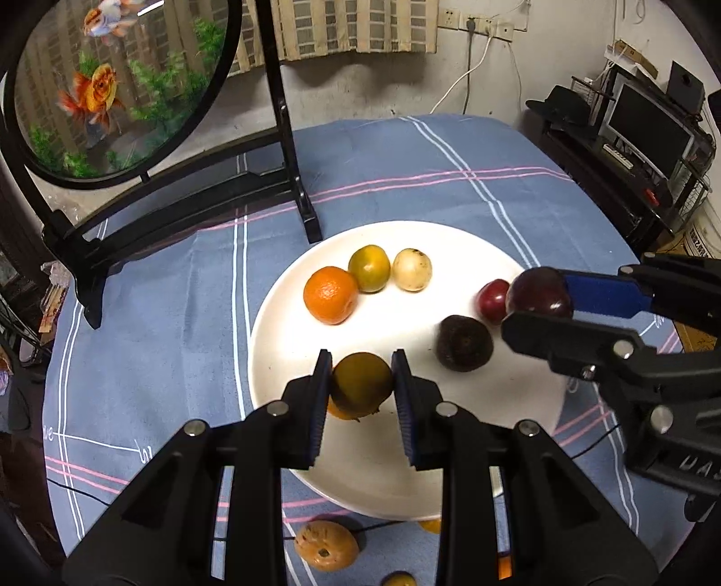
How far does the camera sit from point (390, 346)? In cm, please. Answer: 22.6 cm
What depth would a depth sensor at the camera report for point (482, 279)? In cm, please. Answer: 24.7 cm
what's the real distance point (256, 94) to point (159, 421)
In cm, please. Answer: 92.0 cm
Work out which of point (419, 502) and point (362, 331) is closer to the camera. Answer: point (419, 502)
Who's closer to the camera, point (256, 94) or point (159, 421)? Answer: point (159, 421)
